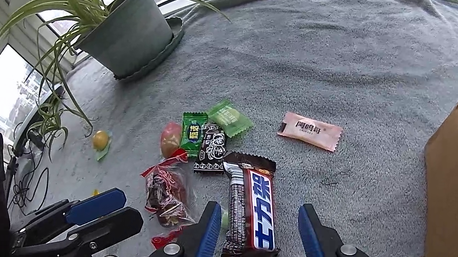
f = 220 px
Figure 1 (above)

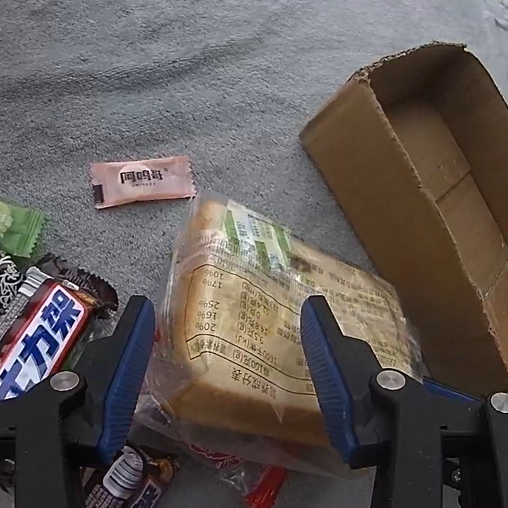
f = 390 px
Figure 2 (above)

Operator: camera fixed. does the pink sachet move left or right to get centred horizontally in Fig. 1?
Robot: Left
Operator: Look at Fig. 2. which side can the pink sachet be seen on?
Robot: Left
